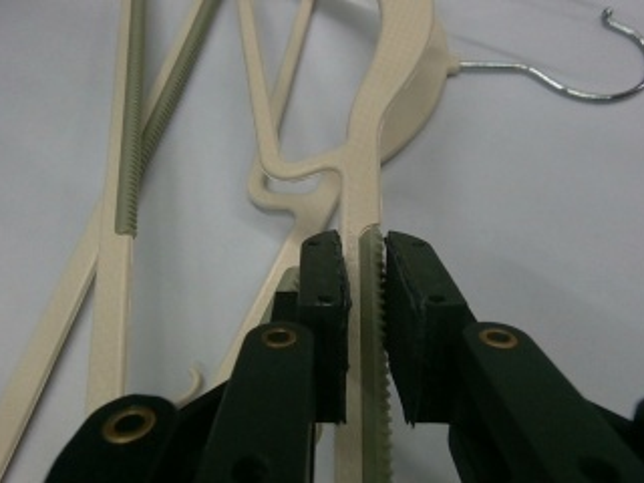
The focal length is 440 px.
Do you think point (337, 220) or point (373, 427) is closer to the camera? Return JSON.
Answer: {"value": "point (373, 427)"}
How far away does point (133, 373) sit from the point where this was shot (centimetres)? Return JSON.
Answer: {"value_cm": 13.9}
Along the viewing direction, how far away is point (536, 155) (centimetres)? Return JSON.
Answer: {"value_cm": 16.0}
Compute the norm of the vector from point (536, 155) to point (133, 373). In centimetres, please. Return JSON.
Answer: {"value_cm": 15.8}
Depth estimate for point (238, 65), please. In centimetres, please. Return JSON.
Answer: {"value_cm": 19.9}
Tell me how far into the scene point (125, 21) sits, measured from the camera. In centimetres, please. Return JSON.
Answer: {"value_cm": 21.8}
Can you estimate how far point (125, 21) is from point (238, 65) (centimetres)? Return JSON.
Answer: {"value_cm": 7.0}
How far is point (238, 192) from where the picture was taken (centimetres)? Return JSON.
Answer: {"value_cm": 16.7}
